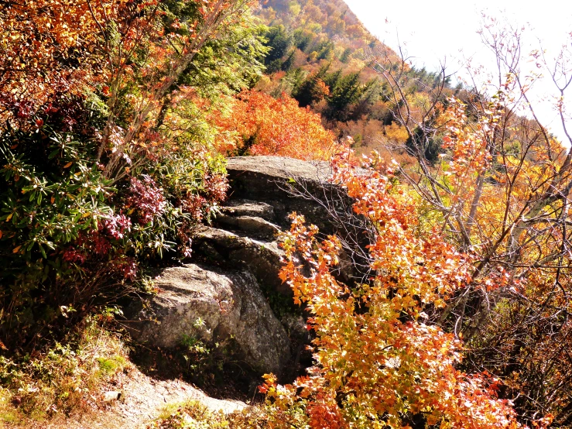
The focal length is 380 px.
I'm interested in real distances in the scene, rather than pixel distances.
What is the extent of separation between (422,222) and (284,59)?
47.2 metres

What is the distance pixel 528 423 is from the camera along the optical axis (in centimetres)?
585

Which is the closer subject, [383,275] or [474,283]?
[383,275]

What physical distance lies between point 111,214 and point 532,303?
5476mm

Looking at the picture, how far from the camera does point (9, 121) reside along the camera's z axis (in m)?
3.78

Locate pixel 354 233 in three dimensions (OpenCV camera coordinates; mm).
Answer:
(1398, 389, 7793)

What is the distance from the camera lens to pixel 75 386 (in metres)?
3.59

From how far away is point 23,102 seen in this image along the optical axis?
145 inches

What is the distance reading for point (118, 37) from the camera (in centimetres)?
691

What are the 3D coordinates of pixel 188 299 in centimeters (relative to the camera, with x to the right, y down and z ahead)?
(-130, 113, 505)

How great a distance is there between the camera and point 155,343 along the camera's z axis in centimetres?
478

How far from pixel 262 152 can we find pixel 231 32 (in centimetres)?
1040

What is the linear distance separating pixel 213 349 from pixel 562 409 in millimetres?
5323

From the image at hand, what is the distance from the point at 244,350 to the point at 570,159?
17.3 feet

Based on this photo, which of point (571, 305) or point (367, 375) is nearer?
point (367, 375)

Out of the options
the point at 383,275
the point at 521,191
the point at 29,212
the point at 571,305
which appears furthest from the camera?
the point at 521,191

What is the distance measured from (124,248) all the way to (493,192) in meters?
6.37

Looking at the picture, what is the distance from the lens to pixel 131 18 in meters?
4.23

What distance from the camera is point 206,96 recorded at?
28.5 ft

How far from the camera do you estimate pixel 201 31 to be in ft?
12.9

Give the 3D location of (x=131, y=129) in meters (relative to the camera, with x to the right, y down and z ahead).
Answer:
(-1.65, -0.91, 4.07)

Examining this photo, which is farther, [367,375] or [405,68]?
[405,68]

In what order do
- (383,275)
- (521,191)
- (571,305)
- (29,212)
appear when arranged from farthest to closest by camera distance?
(521,191)
(571,305)
(383,275)
(29,212)
